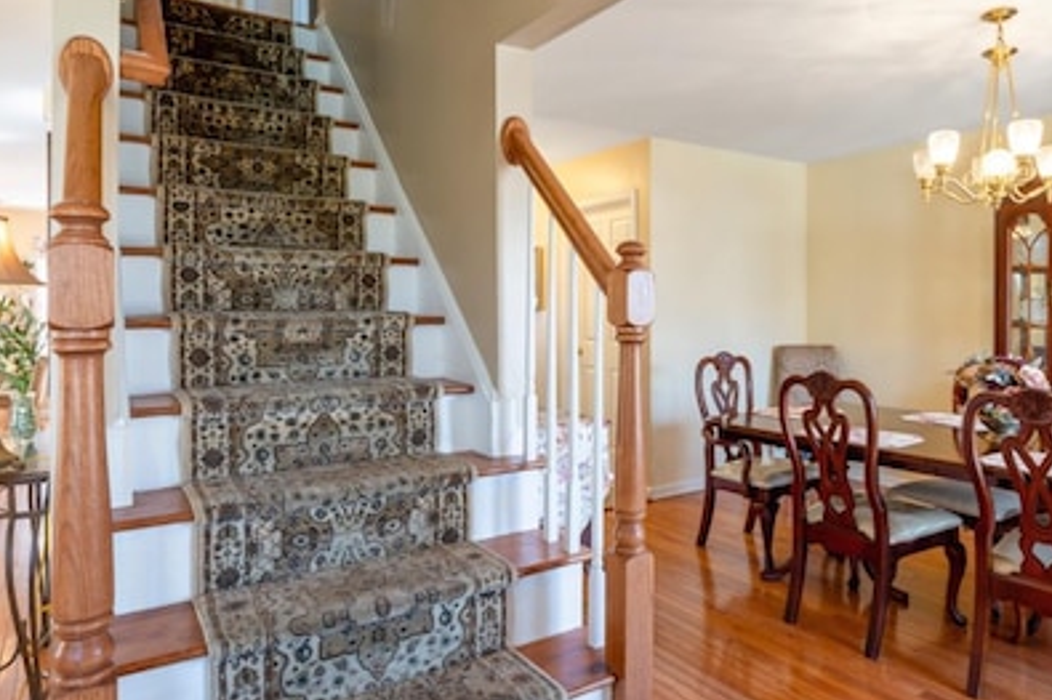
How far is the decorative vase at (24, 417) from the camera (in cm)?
237.7
